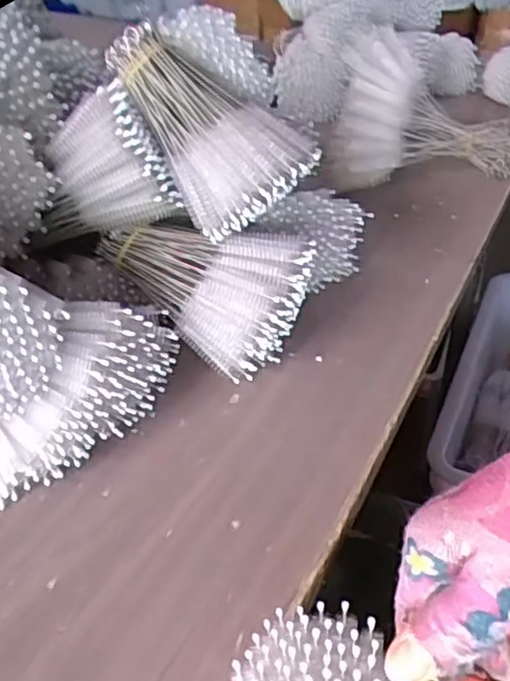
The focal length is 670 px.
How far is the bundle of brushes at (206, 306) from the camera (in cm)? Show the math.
Endpoints: (96, 251), (315, 251)
Actual size ≈ 15.3 cm
Size in the image = 315 − 96 = 219 px
Depth = focal length × actual size / size in the image = 670 × 15.3 / 219 = 46.8 cm
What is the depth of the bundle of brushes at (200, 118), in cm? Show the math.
Endpoints: (113, 41), (275, 203)
Actual size ≈ 15.3 cm
Size in the image = √((275 − 113)² + (203 − 41)²) = 229 px
Depth = focal length × actual size / size in the image = 670 × 15.3 / 229 = 44.8 cm
